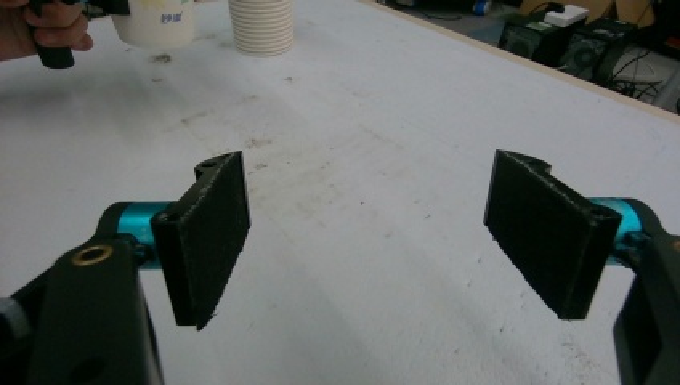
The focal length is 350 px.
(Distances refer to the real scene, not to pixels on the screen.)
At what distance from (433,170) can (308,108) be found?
0.436 feet

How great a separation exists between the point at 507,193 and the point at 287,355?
124 mm

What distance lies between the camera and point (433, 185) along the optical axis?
0.25 m

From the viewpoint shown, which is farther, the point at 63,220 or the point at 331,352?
the point at 63,220

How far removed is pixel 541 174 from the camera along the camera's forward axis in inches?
3.51

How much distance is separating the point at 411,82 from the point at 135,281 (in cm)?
35.4

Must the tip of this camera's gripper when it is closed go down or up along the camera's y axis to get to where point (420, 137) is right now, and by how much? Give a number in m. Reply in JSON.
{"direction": "up", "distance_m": 0.053}

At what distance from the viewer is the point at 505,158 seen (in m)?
0.10

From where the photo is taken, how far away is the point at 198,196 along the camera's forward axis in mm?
82

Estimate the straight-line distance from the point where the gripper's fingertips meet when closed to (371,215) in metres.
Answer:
0.12

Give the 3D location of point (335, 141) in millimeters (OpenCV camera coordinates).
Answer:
(-3, -41, 289)

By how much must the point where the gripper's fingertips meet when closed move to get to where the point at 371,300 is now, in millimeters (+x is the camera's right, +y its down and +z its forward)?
(8, 52, 74)

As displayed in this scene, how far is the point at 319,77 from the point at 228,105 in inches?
4.05

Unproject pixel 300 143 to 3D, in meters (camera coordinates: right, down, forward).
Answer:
(-0.032, -0.040, 0.286)

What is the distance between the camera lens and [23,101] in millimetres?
322

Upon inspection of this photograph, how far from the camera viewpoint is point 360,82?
36.6cm

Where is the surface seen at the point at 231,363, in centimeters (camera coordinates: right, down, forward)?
(-5.0, 8.0, 16.2)

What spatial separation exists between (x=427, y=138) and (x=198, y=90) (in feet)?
0.75

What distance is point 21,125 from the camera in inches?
11.59

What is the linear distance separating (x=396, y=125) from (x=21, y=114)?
33.2 cm

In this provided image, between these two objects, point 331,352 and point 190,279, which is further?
point 331,352

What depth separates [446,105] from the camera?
0.34 metres

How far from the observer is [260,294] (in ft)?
0.62

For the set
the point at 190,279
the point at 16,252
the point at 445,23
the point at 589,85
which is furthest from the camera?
the point at 445,23

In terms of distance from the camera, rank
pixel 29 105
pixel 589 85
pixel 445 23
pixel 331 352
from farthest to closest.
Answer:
pixel 445 23 > pixel 589 85 > pixel 29 105 > pixel 331 352

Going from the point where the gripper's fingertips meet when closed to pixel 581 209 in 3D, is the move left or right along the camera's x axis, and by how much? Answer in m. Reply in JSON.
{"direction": "right", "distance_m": 0.043}
